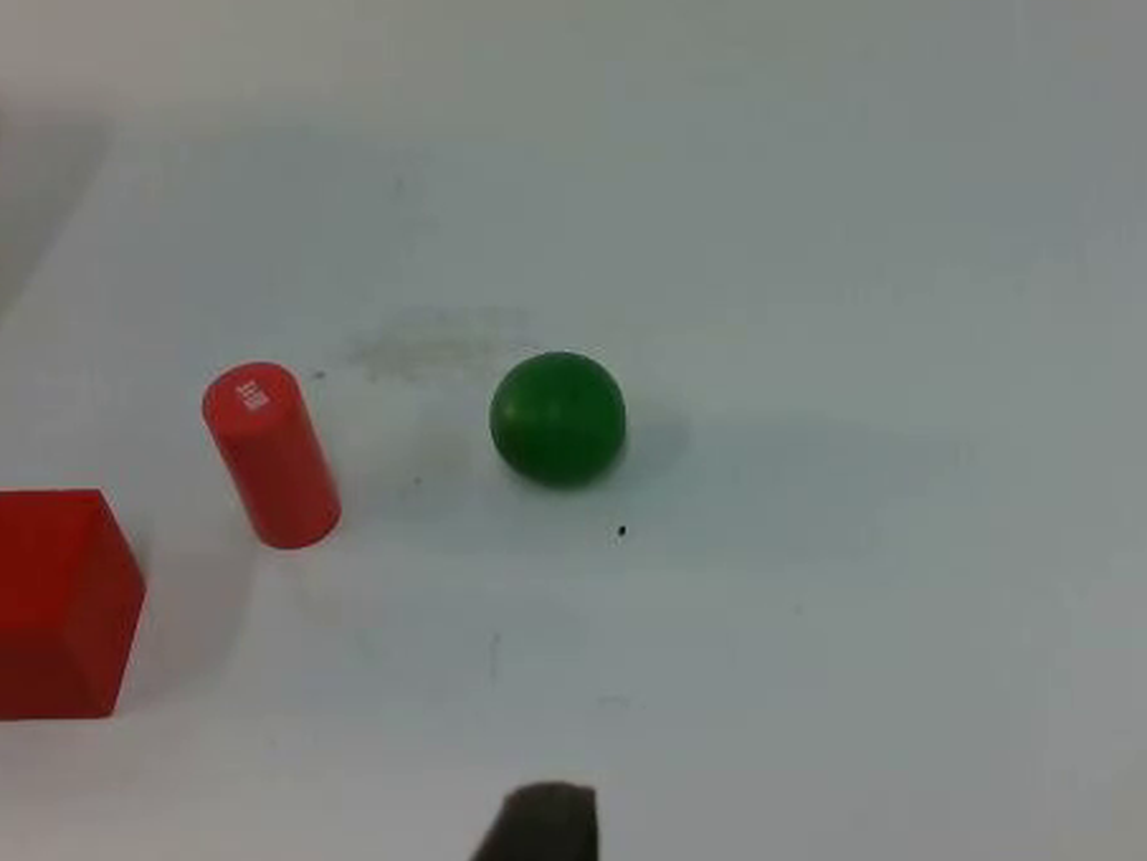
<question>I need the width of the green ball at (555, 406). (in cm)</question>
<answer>That'd be about 4.3 centimetres.</answer>
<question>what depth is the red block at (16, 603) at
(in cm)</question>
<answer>It's about 42.5 centimetres away.</answer>
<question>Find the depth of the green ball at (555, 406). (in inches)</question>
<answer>Its depth is about 19.1 inches.</answer>
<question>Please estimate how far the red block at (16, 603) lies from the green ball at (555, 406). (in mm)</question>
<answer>Roughly 165 millimetres.</answer>
